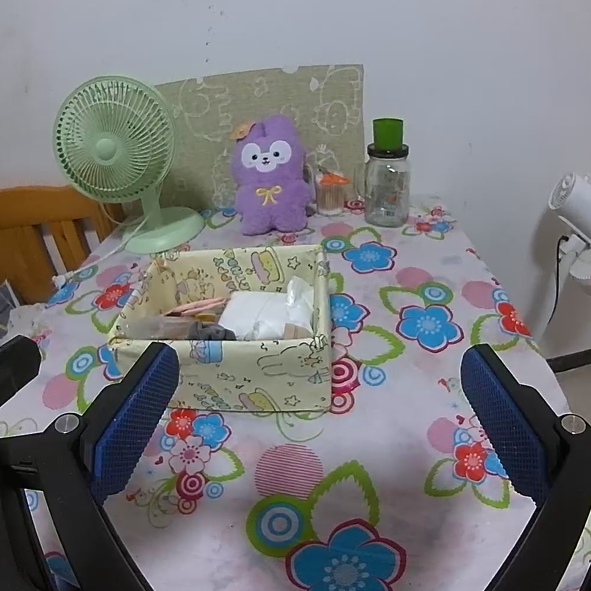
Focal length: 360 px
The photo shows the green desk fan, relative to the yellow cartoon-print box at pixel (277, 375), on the left.
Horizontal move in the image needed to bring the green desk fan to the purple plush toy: right.
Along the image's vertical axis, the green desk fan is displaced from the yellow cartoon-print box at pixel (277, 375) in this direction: up.
